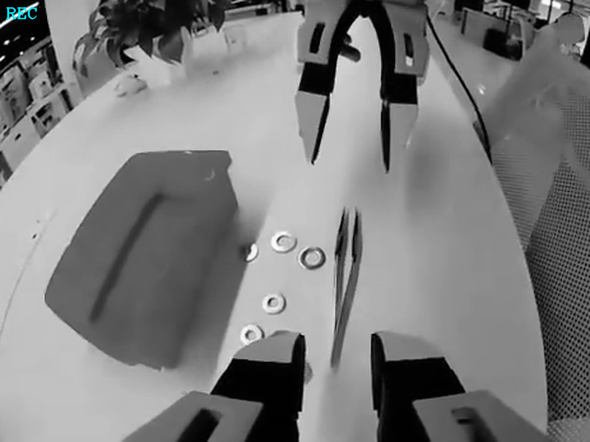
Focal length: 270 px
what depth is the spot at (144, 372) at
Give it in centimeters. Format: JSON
{"estimate_cm": 15}
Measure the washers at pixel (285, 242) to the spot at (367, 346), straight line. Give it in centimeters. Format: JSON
{"estimate_cm": 10}
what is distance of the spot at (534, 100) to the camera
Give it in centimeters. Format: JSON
{"estimate_cm": 20}
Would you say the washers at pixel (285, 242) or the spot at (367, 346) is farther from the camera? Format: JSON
{"estimate": "washers at pixel (285, 242)"}
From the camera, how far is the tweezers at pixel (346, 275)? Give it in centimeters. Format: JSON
{"estimate_cm": 18}
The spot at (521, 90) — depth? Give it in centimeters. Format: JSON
{"estimate_cm": 21}
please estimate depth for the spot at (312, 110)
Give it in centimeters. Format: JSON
{"estimate_cm": 17}
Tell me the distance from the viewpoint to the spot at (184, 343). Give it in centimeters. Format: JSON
{"estimate_cm": 16}
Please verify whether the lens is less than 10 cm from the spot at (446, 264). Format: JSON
{"estimate": false}
